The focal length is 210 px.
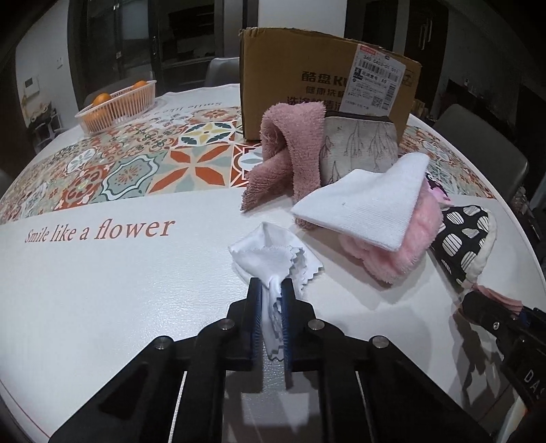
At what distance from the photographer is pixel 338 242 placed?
0.155m

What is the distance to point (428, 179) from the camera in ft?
0.584

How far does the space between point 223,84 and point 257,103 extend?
21.20 inches

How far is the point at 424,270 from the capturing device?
0.139 m

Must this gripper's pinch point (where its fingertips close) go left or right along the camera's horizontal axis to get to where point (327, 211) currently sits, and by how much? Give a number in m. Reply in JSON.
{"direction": "right", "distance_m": 0.034}

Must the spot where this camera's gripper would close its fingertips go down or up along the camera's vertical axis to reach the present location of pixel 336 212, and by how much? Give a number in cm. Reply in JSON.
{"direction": "up", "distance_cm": 4.6}

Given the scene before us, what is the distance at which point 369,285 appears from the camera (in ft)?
0.431

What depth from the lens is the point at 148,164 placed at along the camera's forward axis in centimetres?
22.5

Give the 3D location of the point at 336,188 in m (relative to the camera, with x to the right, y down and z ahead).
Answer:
(0.045, -0.029, 0.136)

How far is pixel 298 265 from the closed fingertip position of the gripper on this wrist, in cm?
2.2

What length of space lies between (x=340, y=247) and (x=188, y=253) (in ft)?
0.371

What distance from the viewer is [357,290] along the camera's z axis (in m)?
0.129

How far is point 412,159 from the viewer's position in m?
0.108

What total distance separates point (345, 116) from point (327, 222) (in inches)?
3.96

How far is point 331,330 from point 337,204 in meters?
0.074

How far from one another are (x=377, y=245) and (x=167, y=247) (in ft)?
0.471

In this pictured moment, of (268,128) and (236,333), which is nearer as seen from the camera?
(236,333)

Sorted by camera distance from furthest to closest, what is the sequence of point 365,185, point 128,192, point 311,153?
point 128,192 → point 311,153 → point 365,185

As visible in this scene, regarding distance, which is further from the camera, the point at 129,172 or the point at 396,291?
the point at 129,172

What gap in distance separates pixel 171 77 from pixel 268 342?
145.59 inches

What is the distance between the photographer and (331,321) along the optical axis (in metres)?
0.116

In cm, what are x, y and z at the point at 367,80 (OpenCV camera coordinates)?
(11.6, -18.3, 18.4)

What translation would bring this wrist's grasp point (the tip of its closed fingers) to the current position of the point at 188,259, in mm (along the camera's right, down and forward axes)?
(-58, -15, 11)

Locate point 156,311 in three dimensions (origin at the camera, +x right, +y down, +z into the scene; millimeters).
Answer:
(-74, 52, 114)

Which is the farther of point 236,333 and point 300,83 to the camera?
point 300,83

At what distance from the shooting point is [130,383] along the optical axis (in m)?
0.044

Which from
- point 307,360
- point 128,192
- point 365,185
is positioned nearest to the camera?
point 307,360
